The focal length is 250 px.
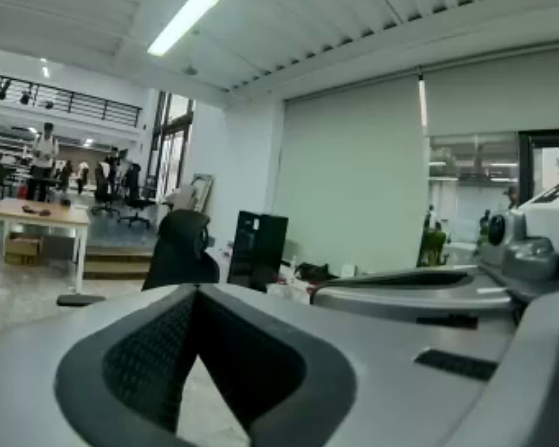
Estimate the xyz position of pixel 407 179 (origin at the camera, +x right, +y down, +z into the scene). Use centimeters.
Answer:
(124.1, -37.5, 241.2)

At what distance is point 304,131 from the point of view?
3.128 m

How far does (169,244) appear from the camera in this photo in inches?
41.18

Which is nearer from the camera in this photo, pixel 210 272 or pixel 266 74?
pixel 210 272

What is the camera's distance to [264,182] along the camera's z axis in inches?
129.46

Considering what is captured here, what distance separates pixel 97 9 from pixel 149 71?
1339 mm

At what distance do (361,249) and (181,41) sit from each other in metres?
3.019

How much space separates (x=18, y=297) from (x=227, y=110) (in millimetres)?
3863

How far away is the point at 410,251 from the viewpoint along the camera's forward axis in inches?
94.92

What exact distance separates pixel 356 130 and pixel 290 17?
1374mm

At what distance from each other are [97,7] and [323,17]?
2196 mm

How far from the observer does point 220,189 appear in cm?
392.1

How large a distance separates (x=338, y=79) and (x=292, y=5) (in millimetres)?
1103

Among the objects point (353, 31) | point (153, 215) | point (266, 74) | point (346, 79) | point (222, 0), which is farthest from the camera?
point (153, 215)

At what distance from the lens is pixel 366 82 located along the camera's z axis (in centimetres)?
256.3

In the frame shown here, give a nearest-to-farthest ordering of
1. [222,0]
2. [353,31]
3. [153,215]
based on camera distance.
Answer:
[222,0]
[353,31]
[153,215]

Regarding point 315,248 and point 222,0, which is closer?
point 222,0

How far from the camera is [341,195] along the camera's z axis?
2.846m

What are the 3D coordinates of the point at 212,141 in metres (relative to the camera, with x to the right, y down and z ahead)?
(-1.140, -1.438, 4.104)

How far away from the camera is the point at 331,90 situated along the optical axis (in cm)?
284.4

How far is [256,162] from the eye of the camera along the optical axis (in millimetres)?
3394

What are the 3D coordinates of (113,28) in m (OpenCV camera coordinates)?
(-1.654, -2.083, 1.702)

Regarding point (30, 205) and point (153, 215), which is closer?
point (30, 205)
